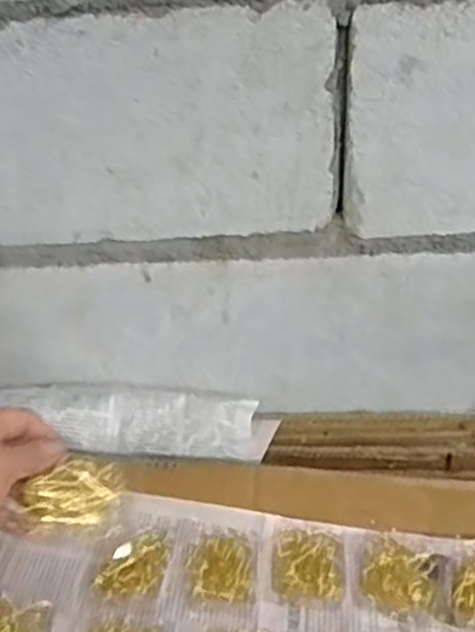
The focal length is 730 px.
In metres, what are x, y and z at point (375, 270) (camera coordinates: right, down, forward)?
(0.124, -0.042, 0.670)

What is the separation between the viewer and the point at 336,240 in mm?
652

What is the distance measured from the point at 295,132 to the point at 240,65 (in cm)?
7.1

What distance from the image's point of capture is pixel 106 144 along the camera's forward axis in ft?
1.949

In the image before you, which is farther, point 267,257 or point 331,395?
point 331,395

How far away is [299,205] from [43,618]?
38.2 centimetres

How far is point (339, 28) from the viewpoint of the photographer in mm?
548

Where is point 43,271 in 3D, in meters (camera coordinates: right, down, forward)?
(-0.181, -0.041, 0.666)

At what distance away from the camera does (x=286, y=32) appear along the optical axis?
549 mm

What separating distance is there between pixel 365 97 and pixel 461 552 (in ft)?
1.198

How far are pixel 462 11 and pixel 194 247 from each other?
28.4 centimetres

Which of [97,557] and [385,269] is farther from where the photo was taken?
[385,269]

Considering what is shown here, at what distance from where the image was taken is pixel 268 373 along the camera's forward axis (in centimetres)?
74.6

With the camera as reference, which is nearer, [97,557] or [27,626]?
[27,626]

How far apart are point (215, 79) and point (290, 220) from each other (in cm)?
14.2

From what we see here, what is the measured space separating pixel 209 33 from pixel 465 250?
11.70 inches

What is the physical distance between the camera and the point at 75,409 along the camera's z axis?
678mm

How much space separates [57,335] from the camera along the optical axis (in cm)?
70.4

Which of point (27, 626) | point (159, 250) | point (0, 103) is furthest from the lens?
point (159, 250)

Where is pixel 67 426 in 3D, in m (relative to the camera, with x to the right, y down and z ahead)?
(-0.159, 0.103, 0.674)

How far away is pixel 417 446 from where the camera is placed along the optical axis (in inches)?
28.99

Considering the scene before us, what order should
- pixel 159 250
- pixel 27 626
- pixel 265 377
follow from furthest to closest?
pixel 265 377
pixel 159 250
pixel 27 626

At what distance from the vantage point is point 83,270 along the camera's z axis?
0.665 m
